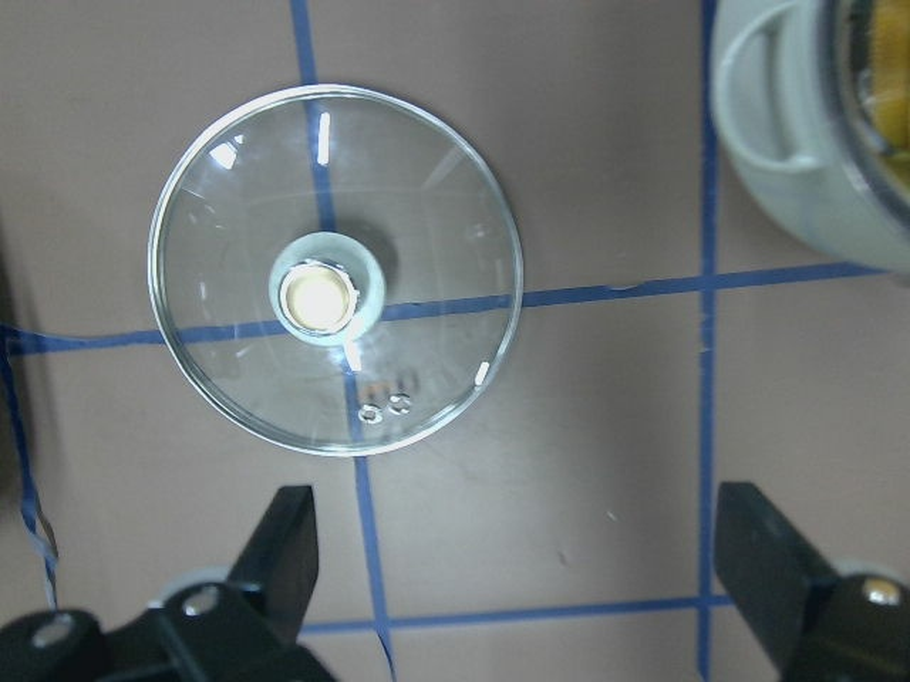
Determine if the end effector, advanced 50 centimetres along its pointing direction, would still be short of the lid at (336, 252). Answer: no
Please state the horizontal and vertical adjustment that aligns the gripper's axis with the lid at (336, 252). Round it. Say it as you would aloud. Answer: left: nine centimetres; up: four centimetres
